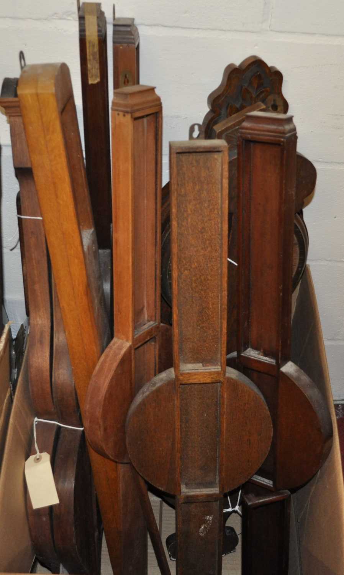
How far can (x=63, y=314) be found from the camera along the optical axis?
2.75 ft

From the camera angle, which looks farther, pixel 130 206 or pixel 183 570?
pixel 183 570

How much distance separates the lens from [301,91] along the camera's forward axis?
3.73ft

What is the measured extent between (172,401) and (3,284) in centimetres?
64

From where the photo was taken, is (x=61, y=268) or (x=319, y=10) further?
(x=319, y=10)

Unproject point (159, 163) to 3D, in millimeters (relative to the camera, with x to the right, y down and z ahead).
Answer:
(-17, -170, 807)

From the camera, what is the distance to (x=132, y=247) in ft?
2.55

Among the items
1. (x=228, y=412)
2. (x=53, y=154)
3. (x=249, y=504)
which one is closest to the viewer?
(x=53, y=154)

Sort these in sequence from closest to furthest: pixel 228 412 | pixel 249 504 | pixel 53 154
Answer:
pixel 53 154 → pixel 228 412 → pixel 249 504

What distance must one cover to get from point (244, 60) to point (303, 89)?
144 mm

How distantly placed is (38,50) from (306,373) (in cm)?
81

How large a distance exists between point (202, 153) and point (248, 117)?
108 millimetres

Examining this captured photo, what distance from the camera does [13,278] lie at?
134 cm

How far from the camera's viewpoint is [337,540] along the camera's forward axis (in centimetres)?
85

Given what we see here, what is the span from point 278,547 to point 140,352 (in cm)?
49

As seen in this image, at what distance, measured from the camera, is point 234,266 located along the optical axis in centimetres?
103

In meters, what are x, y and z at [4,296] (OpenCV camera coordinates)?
(-0.39, 0.02, 1.35)

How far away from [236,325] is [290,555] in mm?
517

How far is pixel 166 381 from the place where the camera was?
812mm

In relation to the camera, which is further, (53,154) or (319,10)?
(319,10)

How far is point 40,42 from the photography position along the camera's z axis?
109 cm

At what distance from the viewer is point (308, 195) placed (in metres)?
1.05

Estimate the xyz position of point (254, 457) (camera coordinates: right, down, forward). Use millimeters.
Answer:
(125, 257, 888)
